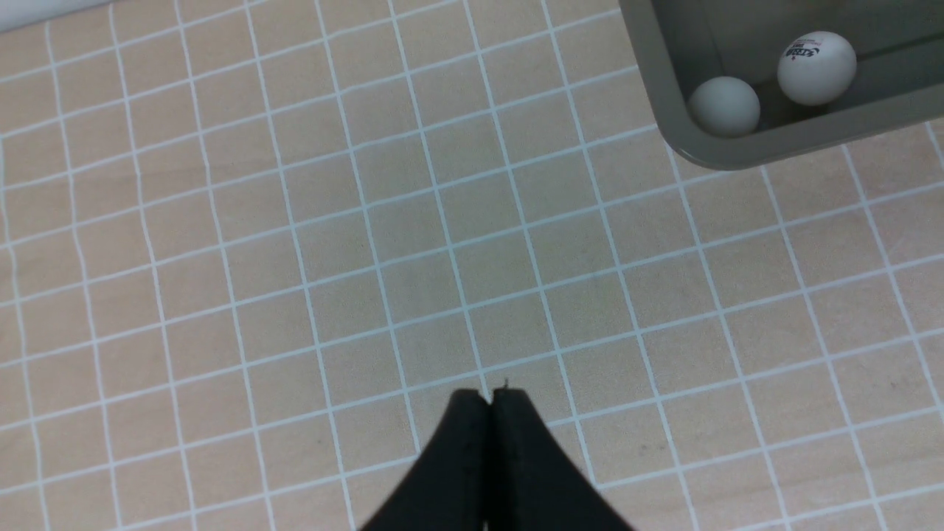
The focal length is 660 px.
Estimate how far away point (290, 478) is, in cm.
40.2
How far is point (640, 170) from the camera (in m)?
0.404
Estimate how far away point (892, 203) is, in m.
0.382
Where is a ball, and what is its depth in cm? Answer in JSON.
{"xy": [817, 60], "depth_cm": 36.4}
